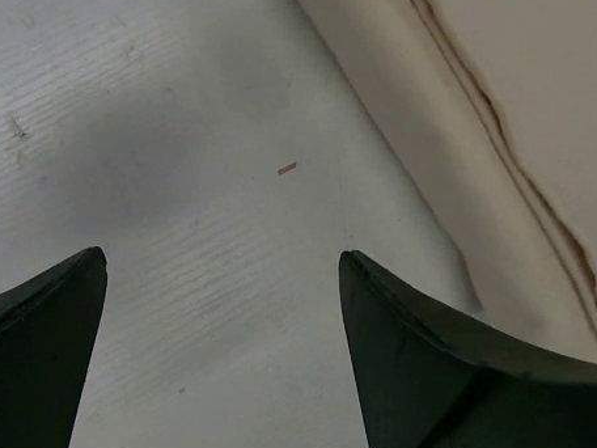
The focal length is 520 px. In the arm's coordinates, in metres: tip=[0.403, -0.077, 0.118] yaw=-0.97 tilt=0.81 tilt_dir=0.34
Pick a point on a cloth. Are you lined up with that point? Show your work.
Cloth: pixel (486, 12)
Going straight down, the gripper lands at: (179, 214)
Gap right in the picture ≈ 0.163 m
Gap up in the picture ≈ 0.103 m
Picture right, in the arm's axes = (cos(yaw), sin(yaw)) = (cos(-0.97), sin(-0.97)) = (0.565, -0.825)
Picture up, in the arm's axes = (-sin(yaw), cos(yaw)) = (0.825, 0.565)
Move = gap right × picture right + gap up × picture up = 0.163 × (0.565, -0.825) + 0.103 × (0.825, 0.565) = (0.177, -0.076) m
Target = tip + move = (0.403, -0.077) + (0.177, -0.076) = (0.580, -0.153) m
Distance to move = √(0.177² + (-0.076)²) = 0.193 m
Lined up (within 0.02 m)? 0.193 ≥ 0.02, so no
